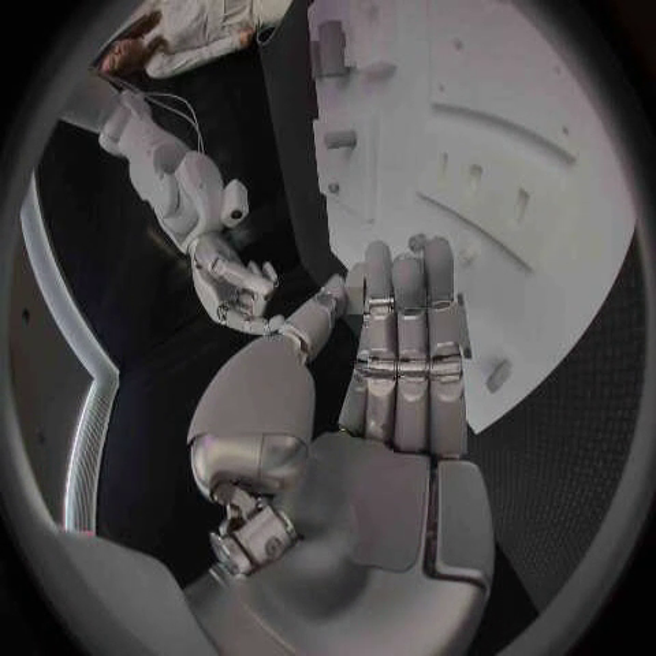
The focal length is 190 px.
Q1. Need depth of the surface at (354, 205) from the camera.
A1. 235 millimetres

Q2. Give me the range from the camera to the surface at (172, 347).
A2. 1037 millimetres

Q3. Next: the surface at (450, 223) or the surface at (213, 351), which is closer to the camera?
A3. the surface at (450, 223)

Q4. What's the camera depth reading for the surface at (192, 345)?
A4. 1016 millimetres

Q5. Which one is closer up, the surface at (439, 185) or the surface at (324, 133)?
A5. the surface at (439, 185)

Q6. Distance of the surface at (324, 133) relative to the surface at (213, 351)?
A6. 1045 millimetres

